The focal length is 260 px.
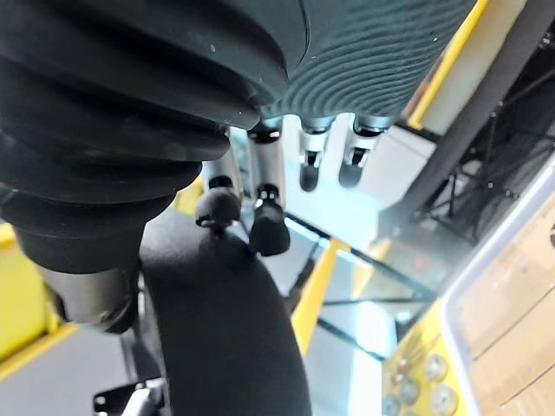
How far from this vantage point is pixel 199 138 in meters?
0.06

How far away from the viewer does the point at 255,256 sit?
0.421 feet

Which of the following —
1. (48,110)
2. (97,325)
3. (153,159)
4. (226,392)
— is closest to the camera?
(48,110)

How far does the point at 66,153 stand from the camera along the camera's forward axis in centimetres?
5.3

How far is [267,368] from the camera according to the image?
10.2 cm

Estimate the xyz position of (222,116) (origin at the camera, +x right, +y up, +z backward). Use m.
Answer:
(-0.011, 0.024, -0.060)

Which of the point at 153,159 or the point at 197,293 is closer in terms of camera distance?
the point at 153,159

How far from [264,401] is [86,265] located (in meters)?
0.09

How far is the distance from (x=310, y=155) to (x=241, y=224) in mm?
56

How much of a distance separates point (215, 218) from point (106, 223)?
0.201 feet

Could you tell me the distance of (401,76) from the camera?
7.9 cm

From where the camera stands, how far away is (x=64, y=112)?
45mm

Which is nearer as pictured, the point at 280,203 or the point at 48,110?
the point at 48,110

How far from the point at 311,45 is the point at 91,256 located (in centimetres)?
10.0

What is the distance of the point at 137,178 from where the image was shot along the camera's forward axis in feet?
0.21

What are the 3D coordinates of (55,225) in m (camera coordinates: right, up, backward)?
(-0.056, -0.002, -0.068)

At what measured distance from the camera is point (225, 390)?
0.307 ft

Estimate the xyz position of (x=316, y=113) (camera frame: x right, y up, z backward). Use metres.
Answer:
(0.016, 0.037, -0.094)

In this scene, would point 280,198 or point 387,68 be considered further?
point 280,198

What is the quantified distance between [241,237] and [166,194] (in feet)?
0.22

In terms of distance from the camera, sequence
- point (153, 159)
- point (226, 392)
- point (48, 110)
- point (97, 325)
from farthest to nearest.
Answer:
point (97, 325) → point (226, 392) → point (153, 159) → point (48, 110)

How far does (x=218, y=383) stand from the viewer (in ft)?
0.31

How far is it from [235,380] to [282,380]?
19 millimetres
